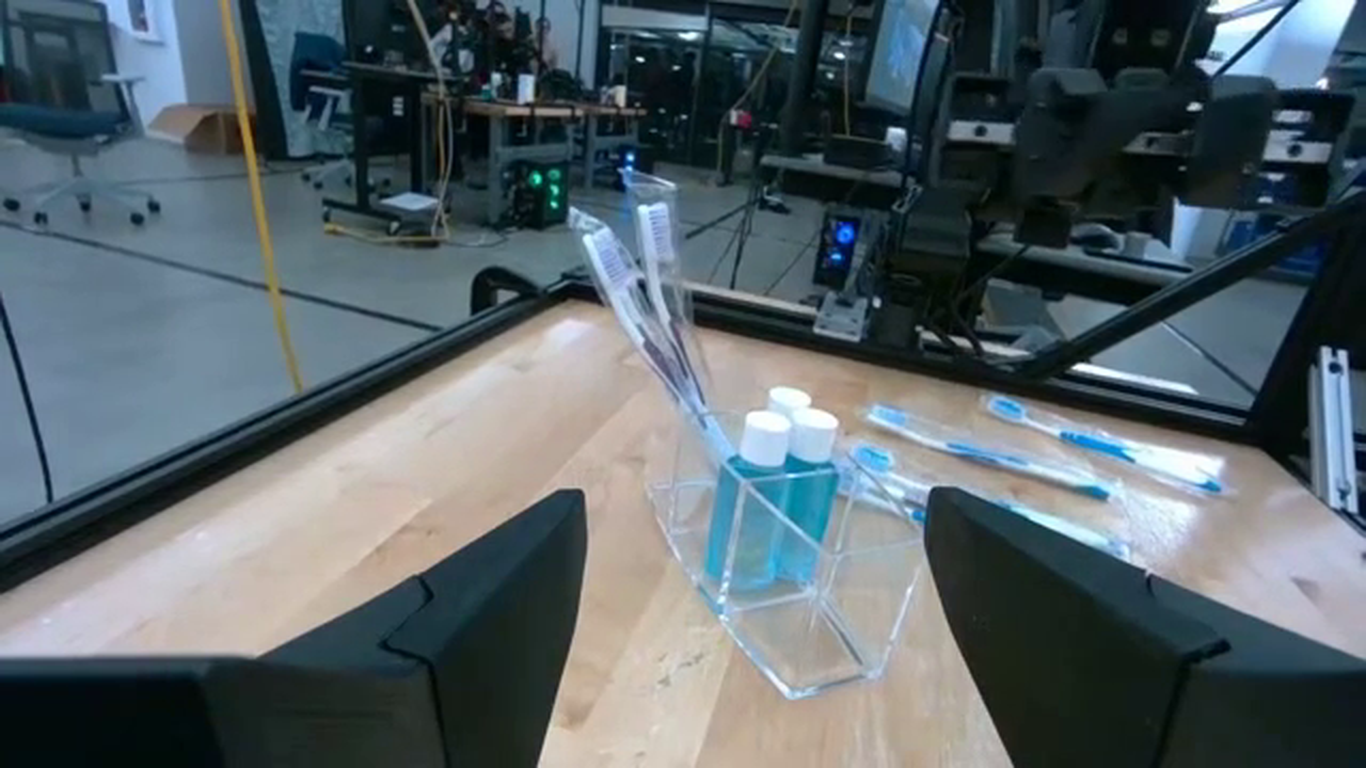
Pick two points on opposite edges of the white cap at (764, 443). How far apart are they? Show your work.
Real span ≈ 2.6 cm
Edge pixels: (760, 466), (770, 413)
Span in pixels = √((770 − 760)² + (466 − 413)²) = 54 px
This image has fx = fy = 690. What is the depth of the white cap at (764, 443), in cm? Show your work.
Distance = focal length × real span / span in pixels = 690 × 2.6 / 54 = 33.2 cm
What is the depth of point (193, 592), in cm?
31.6
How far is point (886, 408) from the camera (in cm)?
59.3
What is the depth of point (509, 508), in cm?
39.9
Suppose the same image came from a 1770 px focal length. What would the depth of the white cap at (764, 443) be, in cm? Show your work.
Distance = focal length × real span / span in pixels = 1770 × 2.6 / 54 = 85.2 cm
